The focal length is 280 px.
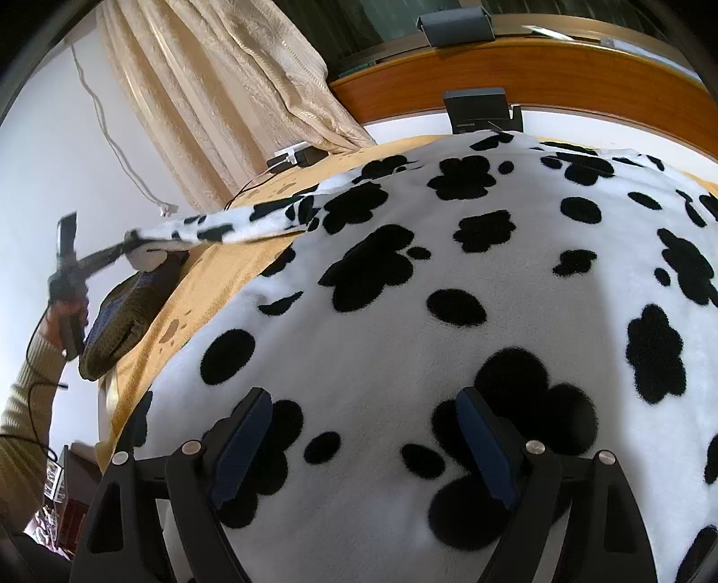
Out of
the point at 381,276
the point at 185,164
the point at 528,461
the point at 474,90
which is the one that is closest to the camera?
the point at 528,461

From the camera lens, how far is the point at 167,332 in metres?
0.27

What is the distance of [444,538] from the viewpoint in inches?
2.81

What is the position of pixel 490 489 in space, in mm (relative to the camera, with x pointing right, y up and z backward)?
(41, -56, -68)

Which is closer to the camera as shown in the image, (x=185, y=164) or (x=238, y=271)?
(x=238, y=271)

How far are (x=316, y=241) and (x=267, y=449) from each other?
168mm

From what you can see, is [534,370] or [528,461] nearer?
[528,461]

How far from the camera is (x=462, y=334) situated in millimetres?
127

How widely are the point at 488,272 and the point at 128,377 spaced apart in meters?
0.38

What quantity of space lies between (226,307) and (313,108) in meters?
0.50

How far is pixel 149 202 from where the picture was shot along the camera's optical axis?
0.90 meters

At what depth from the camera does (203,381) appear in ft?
0.51

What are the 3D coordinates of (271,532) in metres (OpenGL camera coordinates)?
(-0.040, -0.097, -0.089)

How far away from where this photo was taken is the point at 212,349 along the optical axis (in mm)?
170

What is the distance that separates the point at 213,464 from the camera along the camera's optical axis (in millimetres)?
63

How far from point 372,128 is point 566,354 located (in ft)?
1.77

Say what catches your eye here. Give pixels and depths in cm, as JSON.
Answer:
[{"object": "spotted fleece garment", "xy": [449, 292], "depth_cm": 14.7}, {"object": "yellow bed sheet", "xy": [216, 287], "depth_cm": 28.8}]

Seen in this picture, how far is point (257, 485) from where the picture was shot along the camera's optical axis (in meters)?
0.11
